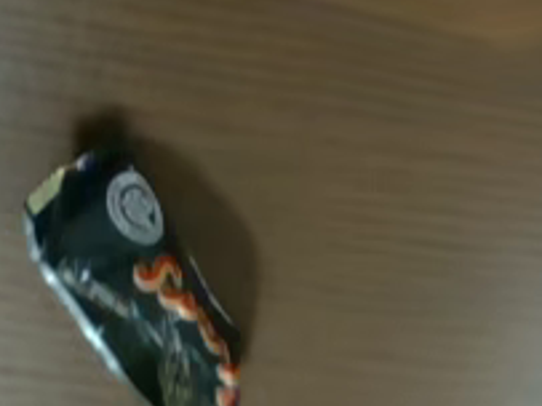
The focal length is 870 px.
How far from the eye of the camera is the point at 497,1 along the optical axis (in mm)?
196

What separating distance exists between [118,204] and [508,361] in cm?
12.3

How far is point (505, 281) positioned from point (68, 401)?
0.12 m

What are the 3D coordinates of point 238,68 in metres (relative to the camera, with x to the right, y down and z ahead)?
(-0.007, -0.030, 0.191)

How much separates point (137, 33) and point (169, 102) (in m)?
0.02

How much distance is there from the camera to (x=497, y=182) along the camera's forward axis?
22.0 cm

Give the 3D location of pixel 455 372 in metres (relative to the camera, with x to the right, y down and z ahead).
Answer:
(0.048, 0.045, 0.247)

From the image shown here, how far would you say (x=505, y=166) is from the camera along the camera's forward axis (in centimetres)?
21.8

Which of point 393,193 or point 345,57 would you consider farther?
point 393,193

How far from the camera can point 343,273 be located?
224mm

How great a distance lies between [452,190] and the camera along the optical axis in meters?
0.22

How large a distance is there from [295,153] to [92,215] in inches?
2.03

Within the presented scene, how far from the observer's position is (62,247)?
17.5cm

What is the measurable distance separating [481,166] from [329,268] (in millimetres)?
44

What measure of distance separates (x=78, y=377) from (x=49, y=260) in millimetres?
55

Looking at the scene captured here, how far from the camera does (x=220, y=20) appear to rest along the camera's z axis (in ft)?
0.60

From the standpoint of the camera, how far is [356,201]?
21.4cm

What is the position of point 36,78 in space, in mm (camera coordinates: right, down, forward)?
(-51, -27, 182)

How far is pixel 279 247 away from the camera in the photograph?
0.22 m
